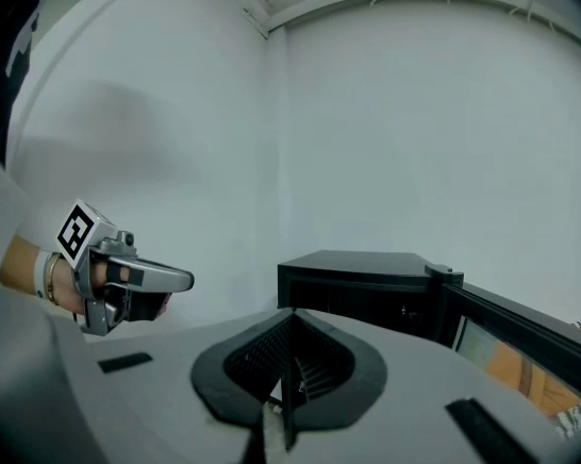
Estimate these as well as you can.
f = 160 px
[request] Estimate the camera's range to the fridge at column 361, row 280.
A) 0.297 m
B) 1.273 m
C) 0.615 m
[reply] A) 0.297 m
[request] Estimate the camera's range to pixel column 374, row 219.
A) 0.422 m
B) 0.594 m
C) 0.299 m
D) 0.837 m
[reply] B) 0.594 m
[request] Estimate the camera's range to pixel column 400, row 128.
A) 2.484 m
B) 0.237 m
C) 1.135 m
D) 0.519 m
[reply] D) 0.519 m
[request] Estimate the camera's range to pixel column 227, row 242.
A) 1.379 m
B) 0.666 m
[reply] B) 0.666 m
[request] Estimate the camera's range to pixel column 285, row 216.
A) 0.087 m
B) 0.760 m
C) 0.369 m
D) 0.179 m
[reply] B) 0.760 m
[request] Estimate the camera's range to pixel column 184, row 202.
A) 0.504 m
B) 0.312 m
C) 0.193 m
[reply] A) 0.504 m
